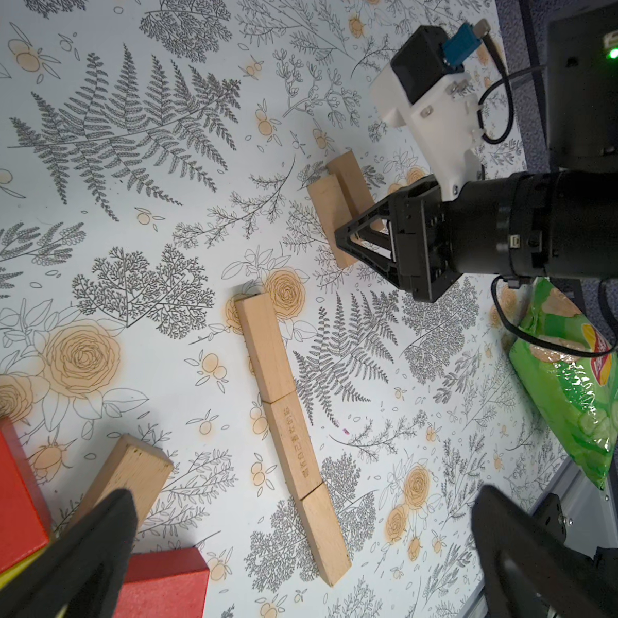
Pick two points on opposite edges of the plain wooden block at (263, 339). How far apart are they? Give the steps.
Real size: about 7.5 cm
Endpoints: (251, 297), (280, 398)
Apparent size = sqrt((280 - 251)^2 + (398 - 297)^2) = 105 px
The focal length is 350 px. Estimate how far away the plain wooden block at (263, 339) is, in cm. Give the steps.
Distance = focal length * real size / apparent size = 350 * 7.5 / 105 = 25.0 cm
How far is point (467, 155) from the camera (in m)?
0.221
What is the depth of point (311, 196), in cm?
30.6
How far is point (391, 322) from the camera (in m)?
0.355
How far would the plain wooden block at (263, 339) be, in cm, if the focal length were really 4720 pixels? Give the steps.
Distance = focal length * real size / apparent size = 4720 * 7.5 / 105 = 337.1 cm
